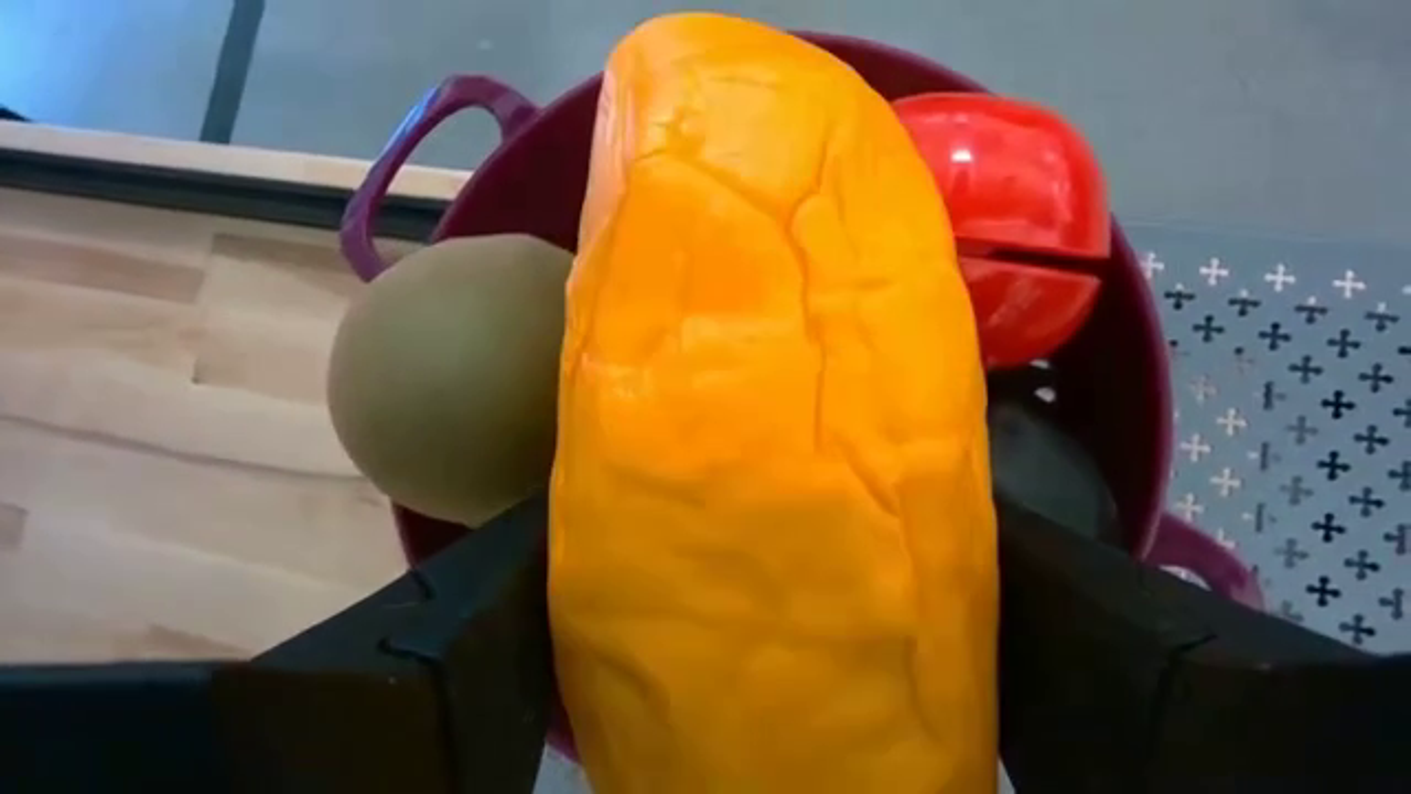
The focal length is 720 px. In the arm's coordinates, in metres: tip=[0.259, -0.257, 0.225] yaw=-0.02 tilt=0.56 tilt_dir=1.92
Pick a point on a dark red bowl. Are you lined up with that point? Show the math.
Dark red bowl: at (1114, 420)
Spot straight below the gripper: (771, 514)
Offset right in the image ≈ 0.060 m
Offset up in the image ≈ 0.017 m
Image right, in the arm's axes = (cos(yaw), sin(yaw)) = (cos(-0.02), sin(-0.02)) = (1.000, -0.020)
Image up, in the arm's axes = (-sin(yaw), cos(yaw)) = (0.020, 1.000)
Move = offset right × image right + offset up × image up = 0.060 × (1.000, -0.020) + 0.017 × (0.020, 1.000) = (0.060, 0.016) m
New position = tip + move = (0.259, -0.257) + (0.060, 0.016) = (0.319, -0.241) m
Length of the move = √(0.060² + 0.016²) = 0.062 m
Lined up (within 0.02 m)? 0.062 ≥ 0.02, so no
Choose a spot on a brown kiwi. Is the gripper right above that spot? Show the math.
Brown kiwi: at (453, 376)
Spot straight below the gripper: (771, 514)
Offset right in the image ≈ -0.047 m
Offset up in the image ≈ 0.021 m
Image right, in the arm's axes = (cos(yaw), sin(yaw)) = (cos(-0.02), sin(-0.02)) = (1.000, -0.020)
Image up, in the arm's axes = (-sin(yaw), cos(yaw)) = (0.020, 1.000)
Move = offset right × image right + offset up × image up = -0.047 × (1.000, -0.020) + 0.021 × (0.020, 1.000) = (-0.047, 0.022) m
New position = tip + move = (0.259, -0.257) + (-0.047, 0.022) = (0.212, -0.235) m
Length of the move = √((-0.047)² + 0.022²) = 0.052 m
Lined up (within 0.02 m)? 0.052 ≥ 0.02, so no
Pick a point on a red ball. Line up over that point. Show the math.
Red ball: at (1004, 186)
Spot straight below the gripper: (771, 514)
Offset right in the image ≈ 0.038 m
Offset up in the image ≈ 0.053 m
Image right, in the arm's axes = (cos(yaw), sin(yaw)) = (cos(-0.02), sin(-0.02)) = (1.000, -0.020)
Image up, in the arm's axes = (-sin(yaw), cos(yaw)) = (0.020, 1.000)
Move = offset right × image right + offset up × image up = 0.038 × (1.000, -0.020) + 0.053 × (0.020, 1.000) = (0.039, 0.052) m
New position = tip + move = (0.259, -0.257) + (0.039, 0.052) = (0.298, -0.205) m
Length of the move = √(0.039² + 0.052²) = 0.065 m
Lined up already (within 0.02 m)? 0.065 ≥ 0.02, so no
